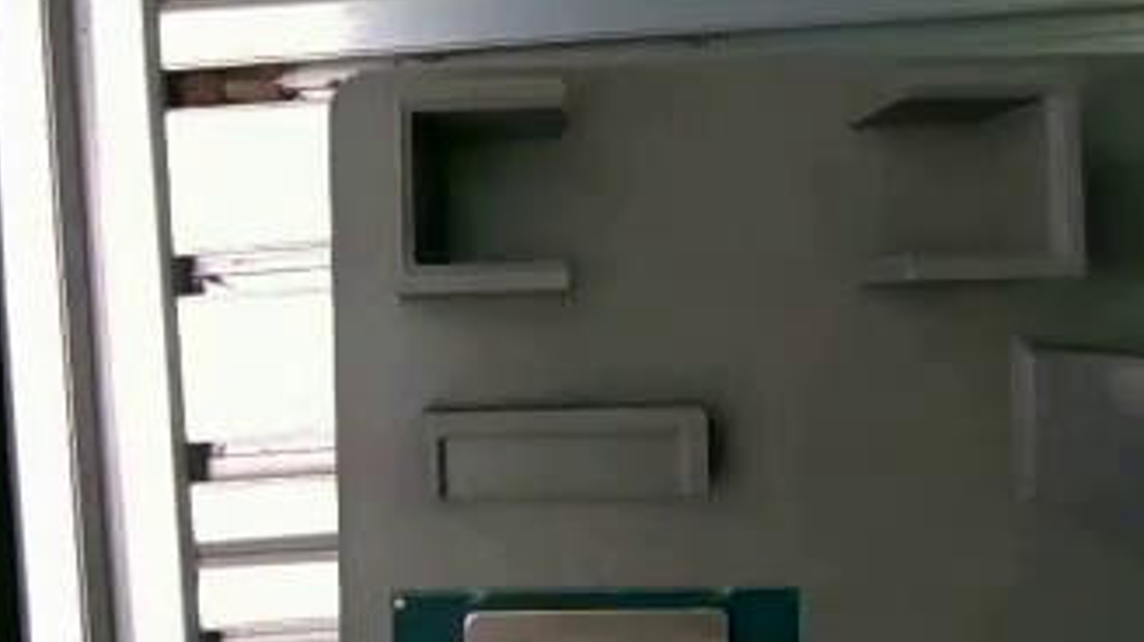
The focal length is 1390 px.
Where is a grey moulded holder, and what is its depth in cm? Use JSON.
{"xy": [981, 197], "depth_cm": 28.2}
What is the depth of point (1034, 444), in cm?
28.3
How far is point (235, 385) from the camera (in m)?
0.29
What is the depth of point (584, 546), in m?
0.28
